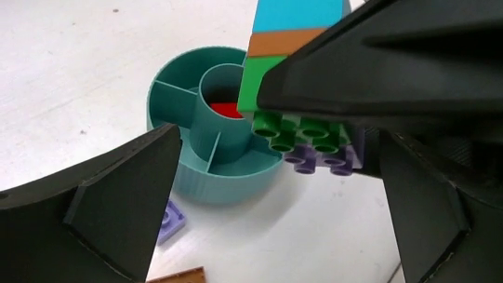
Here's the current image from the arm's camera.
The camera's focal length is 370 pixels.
<question>Suppose a fan blew on the lilac plastic brick at pixel (174, 220) from the side that faces the centre of the picture. Which way would it get pushed, left or right?</question>
<answer>Left</answer>
<question>Which side, right or left, should the arm veer to deliberately nudge the lilac plastic brick at pixel (174, 220)?</question>
<answer>Left</answer>
